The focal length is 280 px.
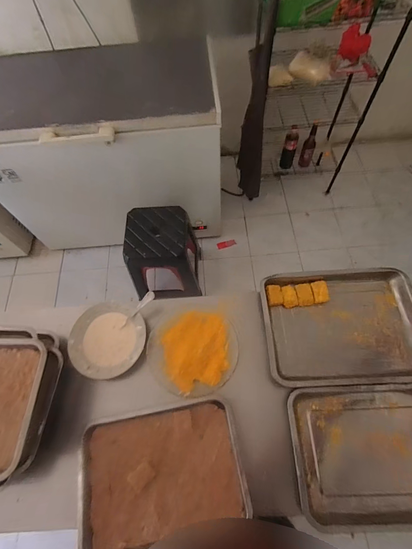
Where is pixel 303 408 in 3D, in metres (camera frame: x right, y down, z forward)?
(0.226, 0.311, 0.637)

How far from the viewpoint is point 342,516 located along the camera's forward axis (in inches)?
21.94

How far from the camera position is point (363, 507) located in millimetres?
560

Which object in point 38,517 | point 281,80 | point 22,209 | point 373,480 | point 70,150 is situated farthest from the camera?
point 22,209

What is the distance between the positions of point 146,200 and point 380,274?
1.276 m

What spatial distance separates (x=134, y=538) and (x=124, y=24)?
1.977 m

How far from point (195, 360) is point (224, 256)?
1.129 metres

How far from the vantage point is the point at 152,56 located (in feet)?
4.920

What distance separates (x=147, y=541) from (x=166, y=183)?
1.437m

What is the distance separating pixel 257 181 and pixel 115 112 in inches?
37.66

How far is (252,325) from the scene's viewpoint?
973 millimetres

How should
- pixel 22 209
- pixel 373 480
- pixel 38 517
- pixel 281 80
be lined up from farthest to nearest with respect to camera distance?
pixel 22 209
pixel 281 80
pixel 38 517
pixel 373 480

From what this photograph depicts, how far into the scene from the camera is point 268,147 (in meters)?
1.686

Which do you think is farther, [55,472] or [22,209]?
[22,209]

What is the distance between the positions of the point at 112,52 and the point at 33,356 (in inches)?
63.87

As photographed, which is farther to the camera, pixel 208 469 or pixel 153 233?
pixel 153 233

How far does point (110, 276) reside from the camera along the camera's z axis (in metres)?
1.741

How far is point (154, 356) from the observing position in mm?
687

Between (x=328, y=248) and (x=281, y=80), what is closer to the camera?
(x=281, y=80)

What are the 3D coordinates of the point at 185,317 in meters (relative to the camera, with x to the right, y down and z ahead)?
(-0.056, 0.114, 0.739)

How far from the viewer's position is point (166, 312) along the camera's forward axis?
841mm

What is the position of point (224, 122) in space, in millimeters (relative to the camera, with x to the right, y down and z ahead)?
(112, -917, 1667)

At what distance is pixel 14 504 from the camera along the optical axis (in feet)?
2.120
